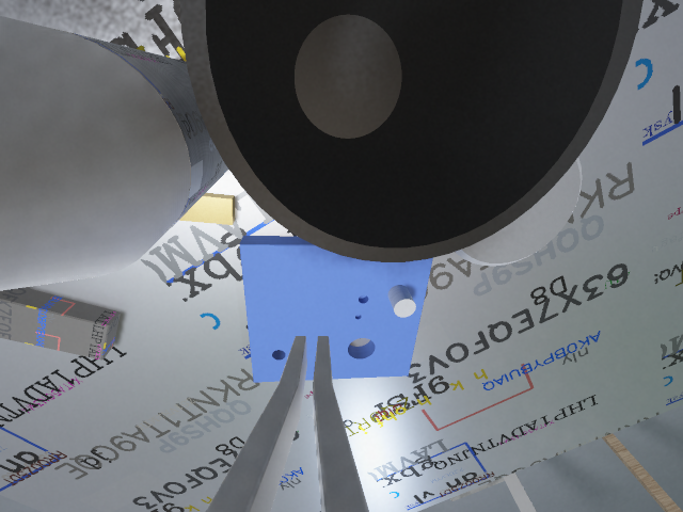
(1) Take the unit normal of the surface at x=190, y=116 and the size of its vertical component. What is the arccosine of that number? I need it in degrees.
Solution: 90
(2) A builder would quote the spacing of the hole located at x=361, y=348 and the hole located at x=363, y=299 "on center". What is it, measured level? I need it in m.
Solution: 0.048
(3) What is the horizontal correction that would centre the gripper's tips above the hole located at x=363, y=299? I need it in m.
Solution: 0.055
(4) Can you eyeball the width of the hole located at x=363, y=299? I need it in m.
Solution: 0.007
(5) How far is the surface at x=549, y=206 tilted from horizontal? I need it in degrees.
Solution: 0
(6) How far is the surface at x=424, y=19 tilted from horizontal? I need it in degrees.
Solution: 82
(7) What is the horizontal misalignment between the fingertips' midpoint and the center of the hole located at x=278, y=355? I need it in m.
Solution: 0.093
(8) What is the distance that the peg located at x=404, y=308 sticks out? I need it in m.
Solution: 0.018
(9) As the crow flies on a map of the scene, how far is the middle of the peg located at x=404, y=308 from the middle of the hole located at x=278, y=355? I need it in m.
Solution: 0.104
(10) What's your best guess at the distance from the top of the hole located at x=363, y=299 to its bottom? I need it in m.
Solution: 0.007
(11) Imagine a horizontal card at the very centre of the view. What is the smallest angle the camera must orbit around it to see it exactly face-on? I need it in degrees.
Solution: 28
